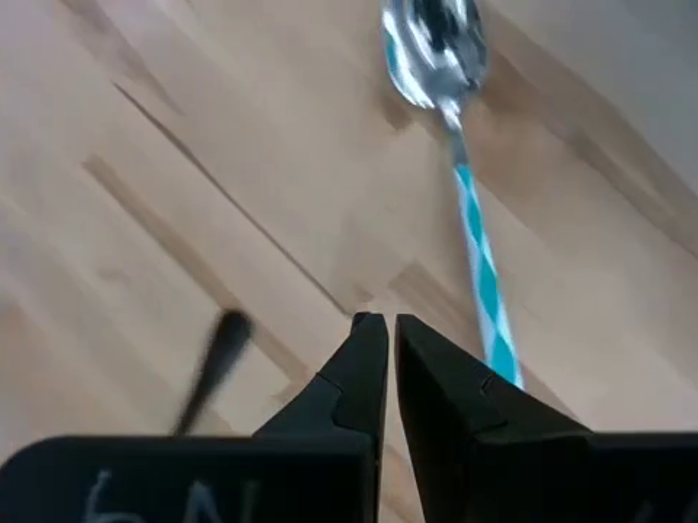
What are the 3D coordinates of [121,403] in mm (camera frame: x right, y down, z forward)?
(-124, 78, 259)

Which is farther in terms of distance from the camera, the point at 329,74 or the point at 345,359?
the point at 329,74

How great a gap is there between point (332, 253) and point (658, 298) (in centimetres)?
14.3

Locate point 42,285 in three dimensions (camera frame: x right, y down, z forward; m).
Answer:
(-0.168, 0.013, 0.259)

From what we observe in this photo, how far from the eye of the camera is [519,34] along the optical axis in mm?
195

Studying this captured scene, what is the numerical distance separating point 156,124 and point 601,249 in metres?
0.215

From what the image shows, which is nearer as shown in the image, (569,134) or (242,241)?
(569,134)

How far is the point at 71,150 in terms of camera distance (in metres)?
0.245

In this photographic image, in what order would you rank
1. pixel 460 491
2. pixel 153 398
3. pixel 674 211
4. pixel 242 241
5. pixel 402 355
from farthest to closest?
1. pixel 153 398
2. pixel 242 241
3. pixel 674 211
4. pixel 402 355
5. pixel 460 491

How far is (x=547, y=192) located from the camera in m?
0.201

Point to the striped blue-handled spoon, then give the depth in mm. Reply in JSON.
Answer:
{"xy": [468, 218], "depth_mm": 205}

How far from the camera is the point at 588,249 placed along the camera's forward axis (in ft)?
0.660

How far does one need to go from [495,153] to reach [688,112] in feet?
0.251

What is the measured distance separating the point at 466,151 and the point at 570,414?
12.7cm

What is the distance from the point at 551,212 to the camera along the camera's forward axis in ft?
0.663

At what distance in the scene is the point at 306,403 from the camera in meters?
0.067

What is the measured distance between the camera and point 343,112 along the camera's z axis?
0.214 metres

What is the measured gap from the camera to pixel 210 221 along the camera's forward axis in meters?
0.234
